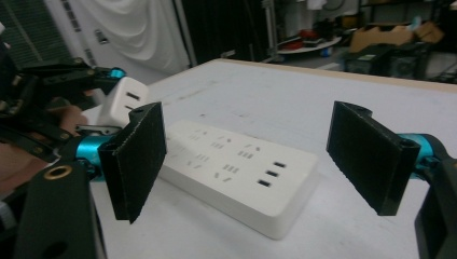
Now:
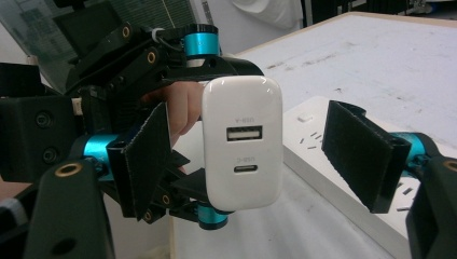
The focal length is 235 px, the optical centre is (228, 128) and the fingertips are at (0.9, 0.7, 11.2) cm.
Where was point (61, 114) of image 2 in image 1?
out of view
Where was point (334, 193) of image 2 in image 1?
[193, 186]
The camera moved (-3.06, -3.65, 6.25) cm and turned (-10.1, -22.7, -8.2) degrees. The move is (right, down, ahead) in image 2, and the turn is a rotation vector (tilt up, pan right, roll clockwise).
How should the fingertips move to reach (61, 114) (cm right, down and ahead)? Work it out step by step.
In image 1: out of view, so can't triangulate
Estimated depth ≈ 12.1 cm
Right of the camera = (x − centre x) × depth / focal length = (61 − 228) × 12.1 / 235 = -8.6 cm
Down from the camera = (y − centre y) × depth / focal length = (114 − 128) × 12.1 / 235 = -0.7 cm
Offset = (right, down, depth) − fingertips = (-8.6, -0.7, 12.1) − (0.9, 0.7, 11.2) = (-9.5, -1.4, 0.9) cm
Would the fingertips close on that exact spot? no
